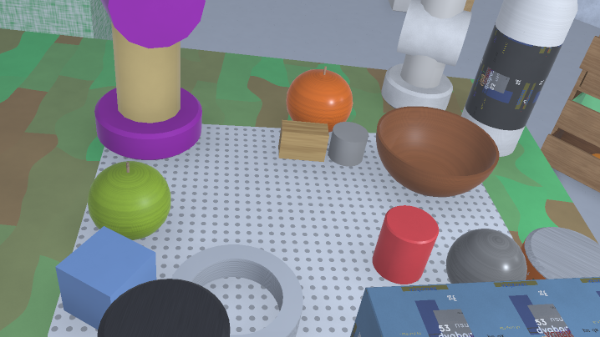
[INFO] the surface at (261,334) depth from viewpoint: 418 millimetres
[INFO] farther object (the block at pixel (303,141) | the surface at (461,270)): the block at pixel (303,141)
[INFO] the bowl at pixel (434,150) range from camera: 665 millimetres
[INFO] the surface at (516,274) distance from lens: 463 millimetres
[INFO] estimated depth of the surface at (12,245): 483 millimetres
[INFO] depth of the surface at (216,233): 526 millimetres
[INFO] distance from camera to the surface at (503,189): 643 millimetres
